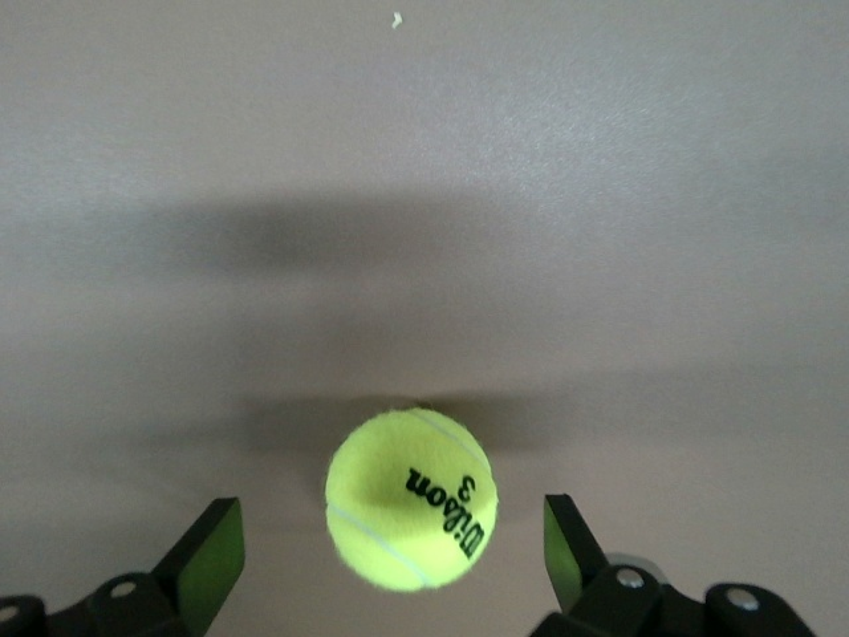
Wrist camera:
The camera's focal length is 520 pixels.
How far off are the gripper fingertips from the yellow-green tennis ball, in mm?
16 mm

